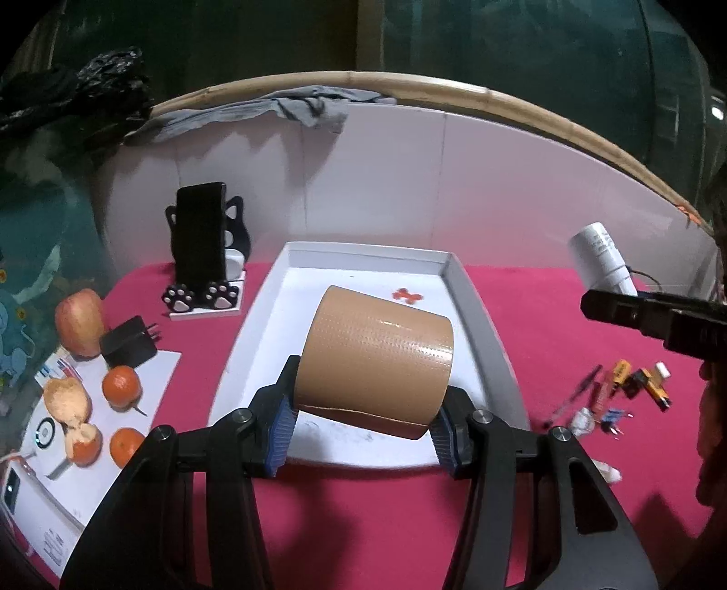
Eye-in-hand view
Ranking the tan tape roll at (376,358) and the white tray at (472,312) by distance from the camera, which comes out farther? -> The white tray.
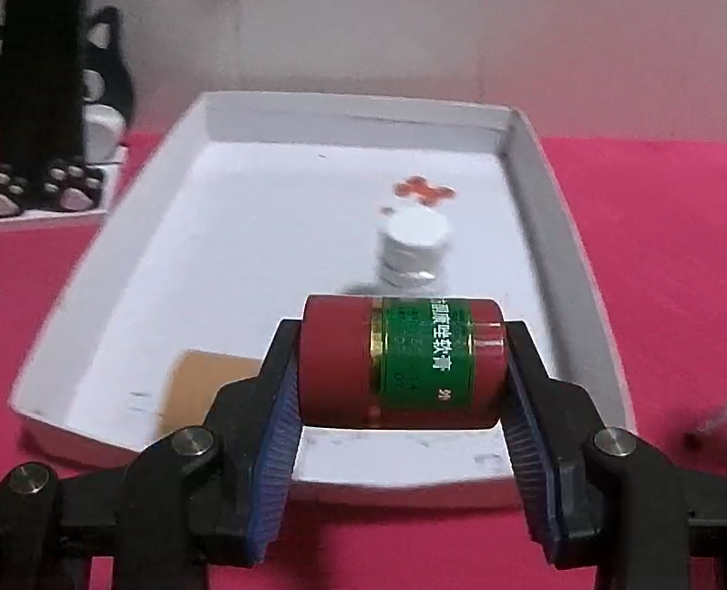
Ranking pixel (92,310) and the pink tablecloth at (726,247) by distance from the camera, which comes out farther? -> The pink tablecloth at (726,247).
